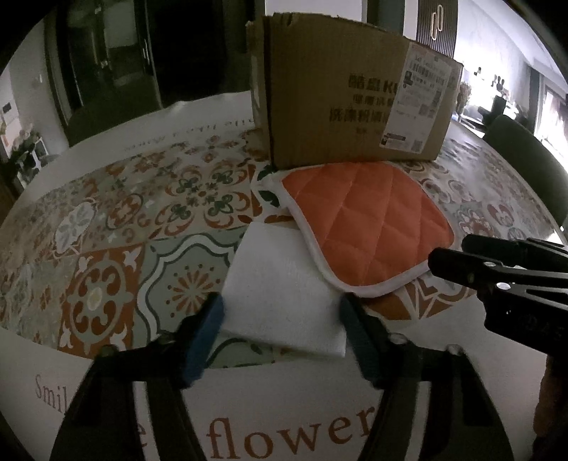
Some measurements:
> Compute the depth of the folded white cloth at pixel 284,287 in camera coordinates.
Approximately 5.1 inches
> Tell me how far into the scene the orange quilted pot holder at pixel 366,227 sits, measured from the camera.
Approximately 6.0 inches
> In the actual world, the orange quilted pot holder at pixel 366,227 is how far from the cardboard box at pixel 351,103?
Approximately 4.5 inches
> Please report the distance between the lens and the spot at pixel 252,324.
Approximately 4.5 inches
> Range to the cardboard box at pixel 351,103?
Approximately 6.4 inches
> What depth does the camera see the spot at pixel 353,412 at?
Approximately 3.3 inches
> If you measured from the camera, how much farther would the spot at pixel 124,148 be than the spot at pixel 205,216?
Approximately 4.9 inches
